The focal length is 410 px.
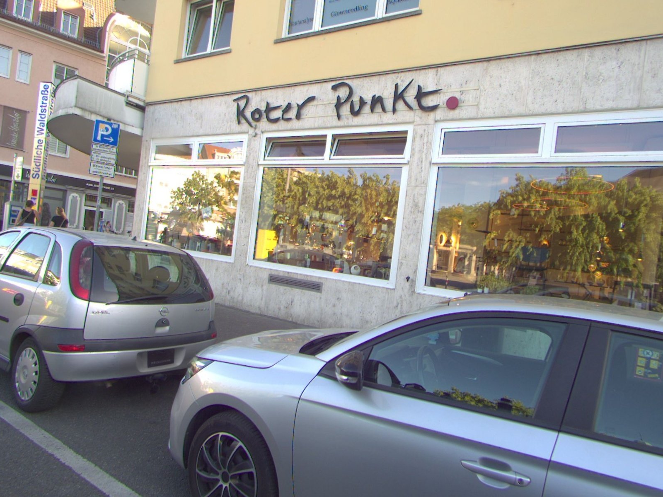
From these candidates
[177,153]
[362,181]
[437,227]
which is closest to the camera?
[437,227]

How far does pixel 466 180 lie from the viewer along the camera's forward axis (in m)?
11.4

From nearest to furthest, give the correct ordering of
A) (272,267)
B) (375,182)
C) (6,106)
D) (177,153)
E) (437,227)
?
(437,227) → (272,267) → (177,153) → (375,182) → (6,106)

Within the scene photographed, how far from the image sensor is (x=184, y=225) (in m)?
10.2

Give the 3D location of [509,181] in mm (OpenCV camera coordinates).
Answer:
(4117, -1482, 9362)

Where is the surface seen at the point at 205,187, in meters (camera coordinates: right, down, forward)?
(-3.56, -1.66, 11.73)

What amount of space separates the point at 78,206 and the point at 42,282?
2490 cm

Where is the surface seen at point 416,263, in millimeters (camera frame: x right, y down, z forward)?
(1340, 222, 6383)

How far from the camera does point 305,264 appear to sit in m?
9.33

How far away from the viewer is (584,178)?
19.8 ft

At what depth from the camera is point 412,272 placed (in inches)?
252

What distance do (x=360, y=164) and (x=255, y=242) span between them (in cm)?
272

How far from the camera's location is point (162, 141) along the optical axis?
10.1m

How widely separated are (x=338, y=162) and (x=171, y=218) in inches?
227

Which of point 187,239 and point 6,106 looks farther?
point 6,106

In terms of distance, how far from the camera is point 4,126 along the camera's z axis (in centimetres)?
2260

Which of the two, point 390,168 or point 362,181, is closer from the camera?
point 390,168

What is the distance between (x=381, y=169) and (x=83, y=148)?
35.8 ft

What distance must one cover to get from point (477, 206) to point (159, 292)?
374 inches

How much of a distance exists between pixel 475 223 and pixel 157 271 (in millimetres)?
9304

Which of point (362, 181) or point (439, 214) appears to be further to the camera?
point (362, 181)

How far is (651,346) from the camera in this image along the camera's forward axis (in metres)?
1.48

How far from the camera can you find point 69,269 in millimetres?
3281
